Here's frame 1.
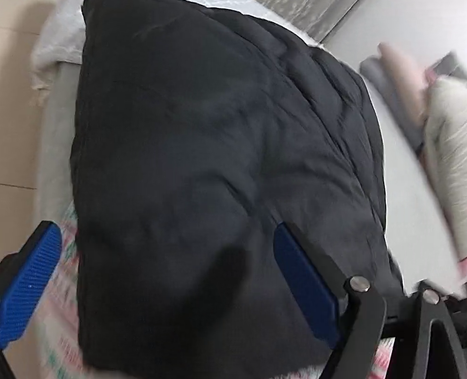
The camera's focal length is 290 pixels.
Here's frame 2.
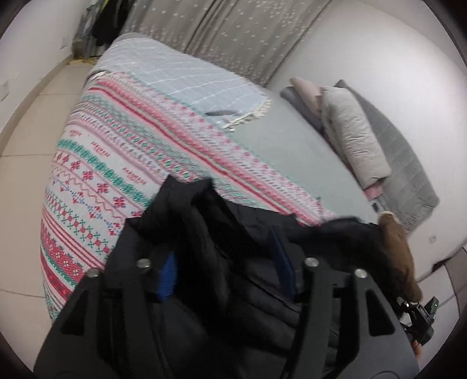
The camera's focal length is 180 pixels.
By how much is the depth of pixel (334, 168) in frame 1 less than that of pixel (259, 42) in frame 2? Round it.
141 centimeters
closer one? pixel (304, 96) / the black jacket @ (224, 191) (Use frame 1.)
the black jacket @ (224, 191)
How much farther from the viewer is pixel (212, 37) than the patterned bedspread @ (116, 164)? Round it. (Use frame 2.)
approximately 119 centimeters
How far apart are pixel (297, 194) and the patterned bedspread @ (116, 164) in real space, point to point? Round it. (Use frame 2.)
approximately 41 centimeters
